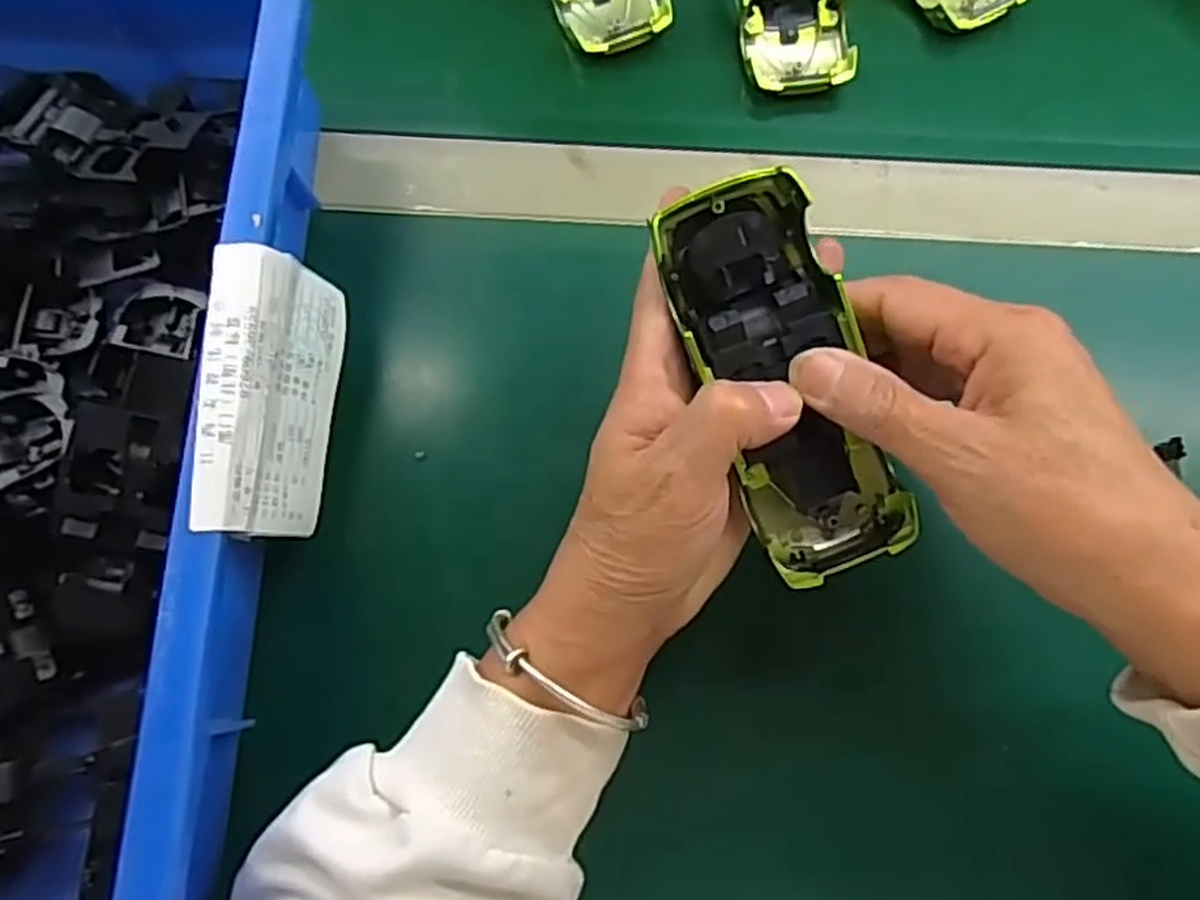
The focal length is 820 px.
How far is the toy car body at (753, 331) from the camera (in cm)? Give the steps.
Endpoints: (712, 184), (856, 567)
Real span ≈ 13.6 cm
Span in pixels = sqrt((856 - 712)^2 + (567 - 184)^2) = 409 px
Depth = focal length * real span / span in pixels = 820 * 13.6 / 409 = 27.3 cm
